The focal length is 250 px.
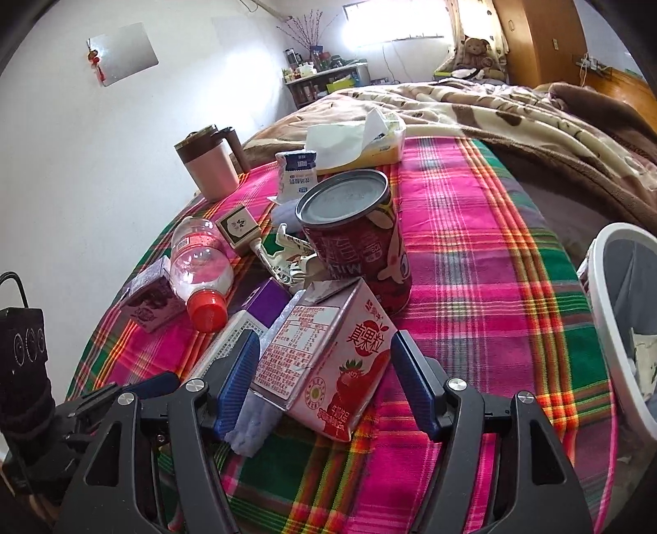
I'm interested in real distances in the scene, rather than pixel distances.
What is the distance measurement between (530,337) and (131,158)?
146.4 cm

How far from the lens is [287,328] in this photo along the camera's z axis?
0.421 feet

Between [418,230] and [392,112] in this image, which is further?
[392,112]

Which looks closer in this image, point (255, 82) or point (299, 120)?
point (299, 120)

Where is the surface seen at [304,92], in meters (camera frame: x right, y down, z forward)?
(-0.174, -1.754, 2.005)

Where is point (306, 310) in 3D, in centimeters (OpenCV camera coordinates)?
(-0.8, 2.0, 13.1)

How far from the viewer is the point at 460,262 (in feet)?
0.567

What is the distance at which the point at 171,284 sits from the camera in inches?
8.22

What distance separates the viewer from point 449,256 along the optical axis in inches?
7.08

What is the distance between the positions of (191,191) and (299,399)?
4.915 ft

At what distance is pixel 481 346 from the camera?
126mm

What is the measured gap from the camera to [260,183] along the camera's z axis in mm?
400

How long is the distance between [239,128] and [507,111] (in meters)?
1.651

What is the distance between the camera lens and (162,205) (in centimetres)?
112.7

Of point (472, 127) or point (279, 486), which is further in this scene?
point (472, 127)

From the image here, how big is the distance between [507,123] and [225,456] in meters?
0.799

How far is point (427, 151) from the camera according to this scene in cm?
31.9
